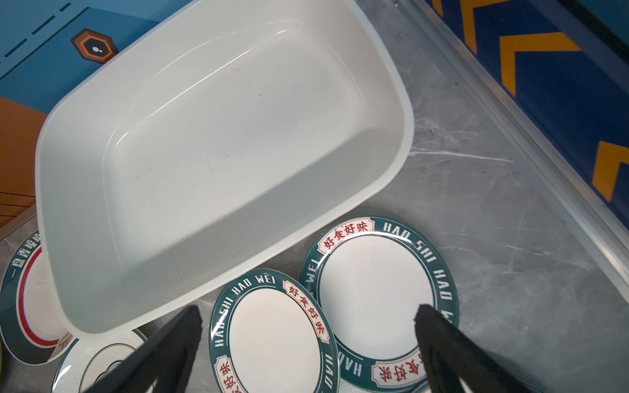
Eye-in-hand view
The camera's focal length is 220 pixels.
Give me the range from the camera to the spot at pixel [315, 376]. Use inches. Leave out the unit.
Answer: 10
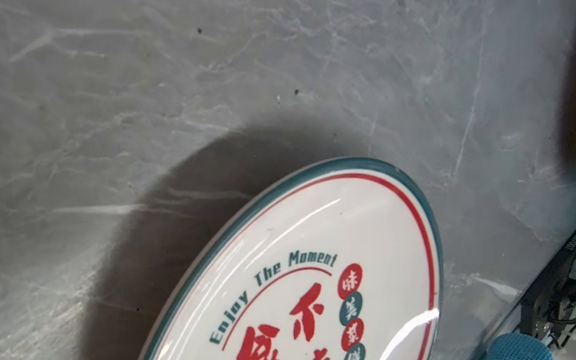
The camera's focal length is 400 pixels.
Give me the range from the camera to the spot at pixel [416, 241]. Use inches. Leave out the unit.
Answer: 9
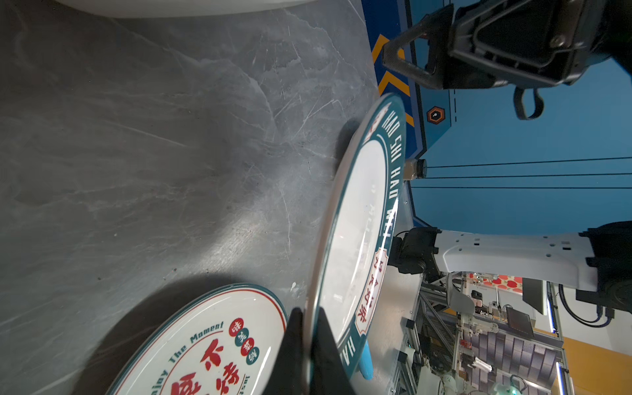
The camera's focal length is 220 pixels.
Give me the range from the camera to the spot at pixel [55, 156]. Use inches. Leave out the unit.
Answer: 6
